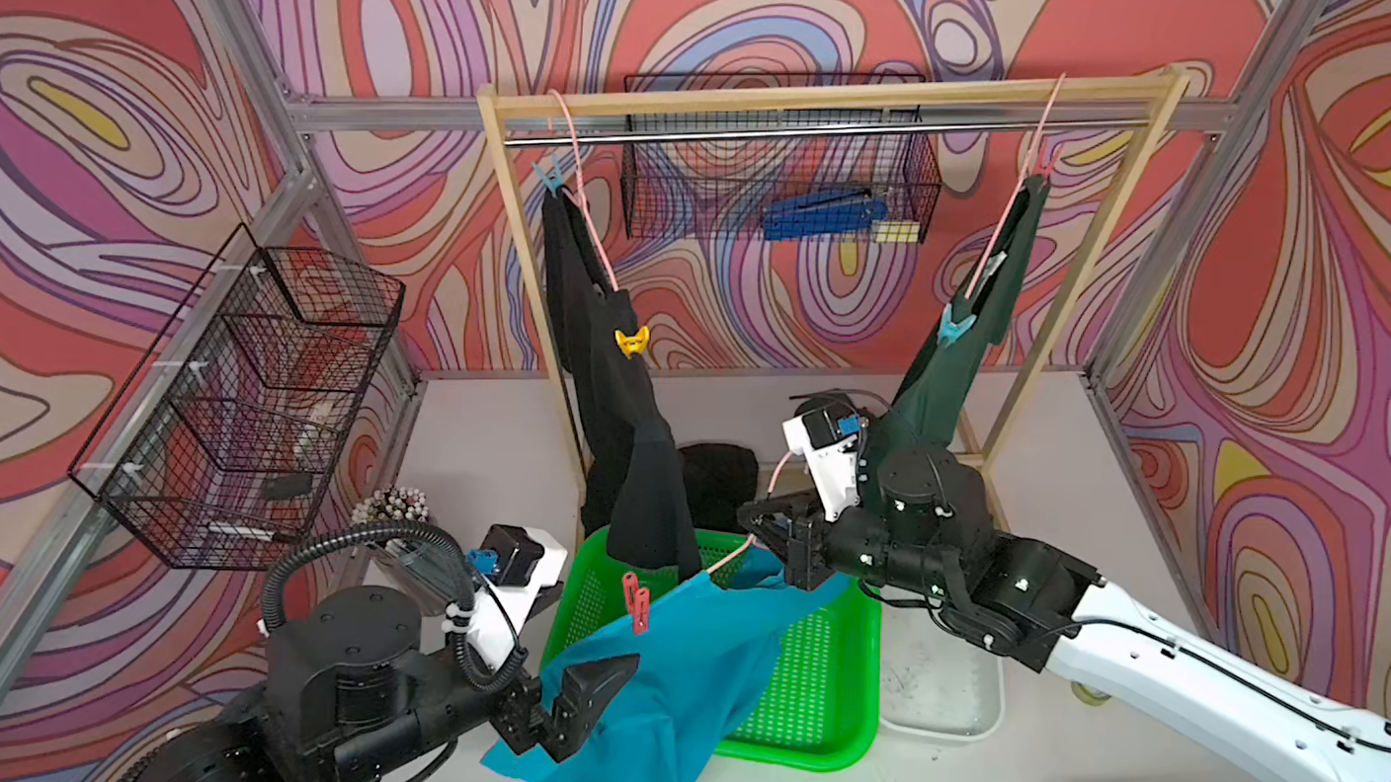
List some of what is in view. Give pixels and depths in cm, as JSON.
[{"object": "black t-shirt", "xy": [642, 495], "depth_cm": 68.1}, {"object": "wooden clothes rack frame", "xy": [497, 104], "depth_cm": 60.6}]
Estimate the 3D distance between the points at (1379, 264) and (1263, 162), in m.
0.241
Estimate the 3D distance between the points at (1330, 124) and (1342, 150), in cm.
4.7
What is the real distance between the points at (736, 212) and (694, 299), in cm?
16.8
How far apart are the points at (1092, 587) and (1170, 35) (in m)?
0.736
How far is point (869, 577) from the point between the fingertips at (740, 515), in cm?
14.4
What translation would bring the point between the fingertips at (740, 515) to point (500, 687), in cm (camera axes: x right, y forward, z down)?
-16.2, -20.4, 9.2
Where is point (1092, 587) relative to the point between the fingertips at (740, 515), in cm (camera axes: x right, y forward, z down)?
24.0, -17.3, 3.3
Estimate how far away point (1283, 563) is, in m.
0.859
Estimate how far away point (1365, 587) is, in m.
0.745
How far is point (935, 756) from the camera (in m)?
0.838
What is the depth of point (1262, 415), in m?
0.895
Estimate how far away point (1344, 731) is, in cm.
42.3
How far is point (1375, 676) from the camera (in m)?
0.745
